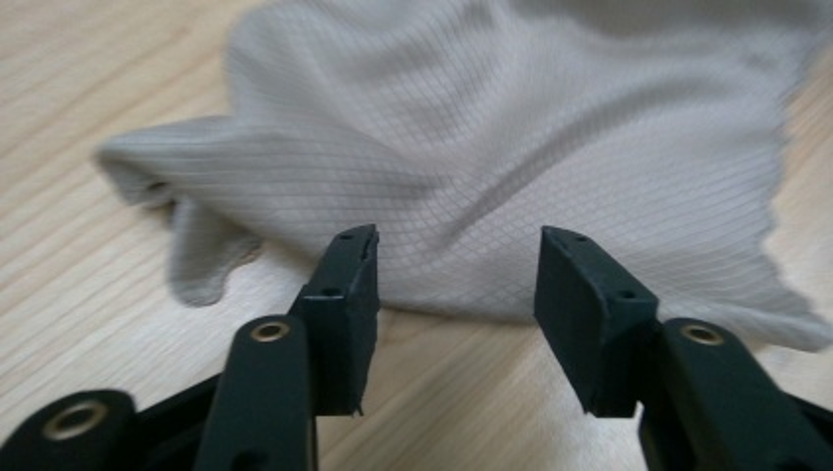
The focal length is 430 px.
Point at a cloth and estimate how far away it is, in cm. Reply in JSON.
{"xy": [464, 122], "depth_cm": 13.5}
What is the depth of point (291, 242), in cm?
9.9
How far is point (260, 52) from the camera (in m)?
0.126
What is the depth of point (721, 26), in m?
0.150
